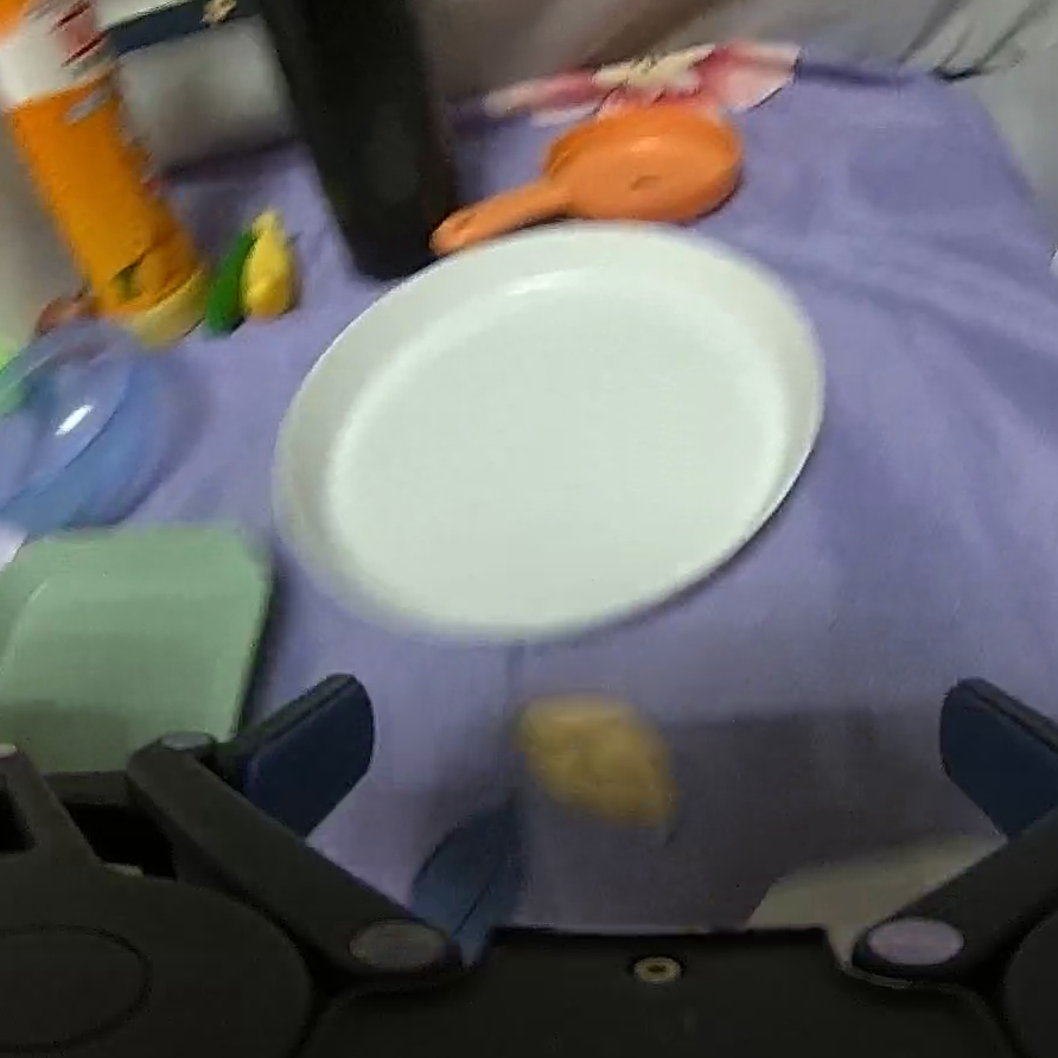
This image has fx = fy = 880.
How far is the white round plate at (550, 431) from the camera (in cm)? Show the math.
Physical span ~ 19.2 cm
Edges: (275, 514), (818, 351)
Span in pixels = sqrt((818 - 275)**2 + (514 - 351)**2) = 567 px
Depth = focal length * physical span / span in pixels = 880 * 19.2 / 567 = 29.8 cm
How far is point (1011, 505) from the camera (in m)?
0.261
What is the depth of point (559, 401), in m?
0.313
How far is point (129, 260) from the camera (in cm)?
33.9
